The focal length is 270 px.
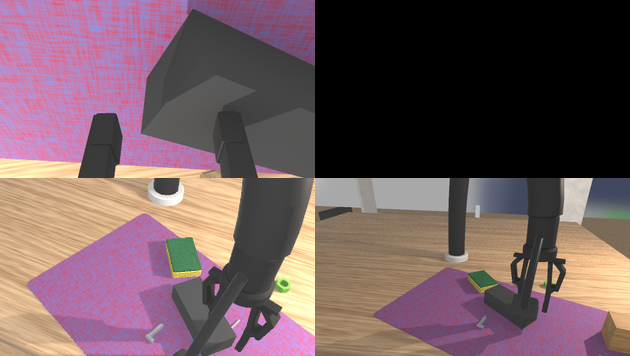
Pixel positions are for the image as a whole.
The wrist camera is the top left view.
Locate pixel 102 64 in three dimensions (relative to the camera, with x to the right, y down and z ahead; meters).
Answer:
(-0.031, -0.014, 0.156)

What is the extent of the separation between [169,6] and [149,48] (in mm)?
28

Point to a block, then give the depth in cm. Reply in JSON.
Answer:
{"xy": [269, 99], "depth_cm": 11.2}

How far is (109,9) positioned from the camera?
0.418 feet

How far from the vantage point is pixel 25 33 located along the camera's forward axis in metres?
0.14

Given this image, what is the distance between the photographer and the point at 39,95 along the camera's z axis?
0.597 ft

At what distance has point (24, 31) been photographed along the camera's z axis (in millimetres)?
141

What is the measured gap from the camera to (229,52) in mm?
116

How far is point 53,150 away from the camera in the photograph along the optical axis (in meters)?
0.24

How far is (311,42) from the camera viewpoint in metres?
0.14

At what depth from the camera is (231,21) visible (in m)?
0.13

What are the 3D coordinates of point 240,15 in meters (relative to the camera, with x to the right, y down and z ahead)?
(0.039, -0.035, 0.125)
